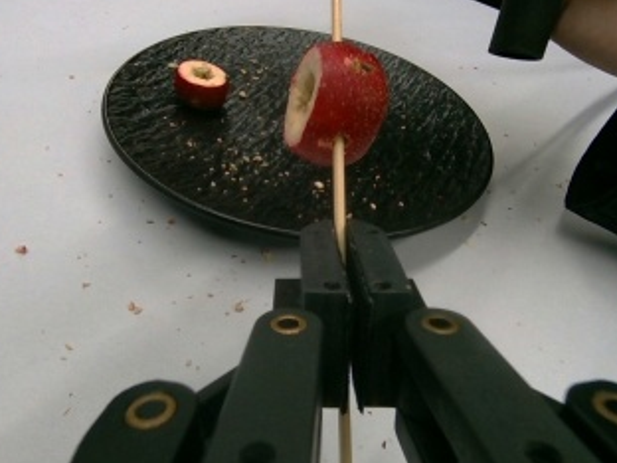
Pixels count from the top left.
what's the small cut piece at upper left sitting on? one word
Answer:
Plate
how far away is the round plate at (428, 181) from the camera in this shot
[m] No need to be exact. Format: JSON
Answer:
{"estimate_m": 0.22}
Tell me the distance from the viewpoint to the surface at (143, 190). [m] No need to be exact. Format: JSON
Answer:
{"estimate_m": 0.20}
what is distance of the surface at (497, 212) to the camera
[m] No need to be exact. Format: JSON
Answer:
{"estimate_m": 0.23}
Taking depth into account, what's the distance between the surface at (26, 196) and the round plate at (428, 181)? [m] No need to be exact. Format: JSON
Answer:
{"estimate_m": 0.19}
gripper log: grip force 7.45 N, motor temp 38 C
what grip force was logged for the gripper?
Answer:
7.45 N
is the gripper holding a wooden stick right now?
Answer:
Yes, a thin wooden stick is clamped between its jaws.
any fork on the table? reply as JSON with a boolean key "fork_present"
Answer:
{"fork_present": false}
